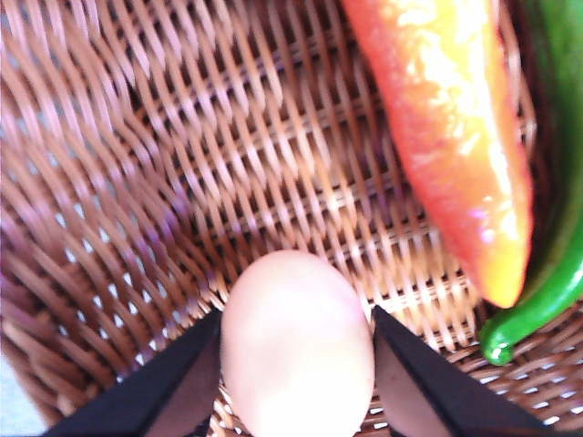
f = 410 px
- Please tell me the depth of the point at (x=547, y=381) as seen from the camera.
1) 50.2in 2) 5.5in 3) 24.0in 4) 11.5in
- 2) 5.5in
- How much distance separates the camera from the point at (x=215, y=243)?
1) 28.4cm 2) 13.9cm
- 2) 13.9cm
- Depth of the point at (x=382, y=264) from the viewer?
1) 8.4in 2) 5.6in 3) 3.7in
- 2) 5.6in
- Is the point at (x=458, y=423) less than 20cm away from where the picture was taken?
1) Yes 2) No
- 1) Yes
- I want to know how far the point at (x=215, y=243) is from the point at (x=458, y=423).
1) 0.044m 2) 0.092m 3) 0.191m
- 2) 0.092m
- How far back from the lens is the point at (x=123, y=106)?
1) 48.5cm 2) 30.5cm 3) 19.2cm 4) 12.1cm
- 4) 12.1cm
